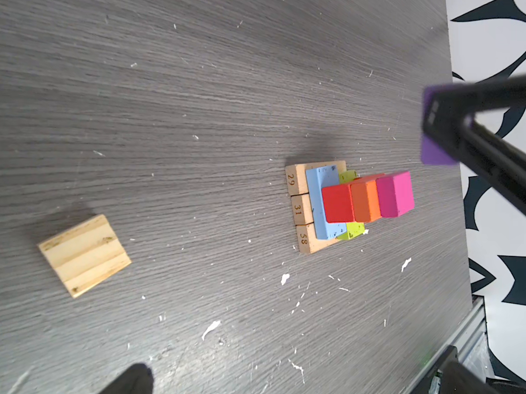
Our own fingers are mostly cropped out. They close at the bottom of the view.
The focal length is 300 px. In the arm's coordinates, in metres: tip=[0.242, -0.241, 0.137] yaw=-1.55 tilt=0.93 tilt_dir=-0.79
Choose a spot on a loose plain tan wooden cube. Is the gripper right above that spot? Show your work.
Loose plain tan wooden cube: pixel (83, 255)
Spot straight below the gripper: (145, 318)
Gap right in the image ≈ -0.036 m
Gap up in the image ≈ 0.037 m
Image right, in the arm's axes = (cos(yaw), sin(yaw)) = (cos(-1.55), sin(-1.55)) = (0.021, -1.000)
Image up, in the arm's axes = (-sin(yaw), cos(yaw)) = (1.000, 0.021)
Move = gap right · image right + gap up · image up = -0.036 · (0.021, -1.000) + 0.037 · (1.000, 0.021) = (0.036, 0.037) m
New position = tip + move = (0.242, -0.241) + (0.036, 0.037) = (0.278, -0.204) m
Distance to move = √(0.036² + 0.037²) = 0.052 m
Lined up (within 0.02 m)? 0.052 ≥ 0.02, so no
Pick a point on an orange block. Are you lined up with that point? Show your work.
Orange block: pixel (365, 198)
Spot straight below the gripper: (145, 318)
Gap right in the image ≈ 0.132 m
Gap up in the image ≈ 0.075 m
Image right, in the arm's axes = (cos(yaw), sin(yaw)) = (cos(-1.55), sin(-1.55)) = (0.021, -1.000)
Image up, in the arm's axes = (-sin(yaw), cos(yaw)) = (1.000, 0.021)
Move = gap right · image right + gap up · image up = 0.132 · (0.021, -1.000) + 0.075 · (1.000, 0.021) = (0.078, -0.130) m
New position = tip + move = (0.242, -0.241) + (0.078, -0.130) = (0.320, -0.371) m
Distance to move = √(0.078² + (-0.130)²) = 0.152 m
Lined up (within 0.02 m)? 0.152 ≥ 0.02, so no
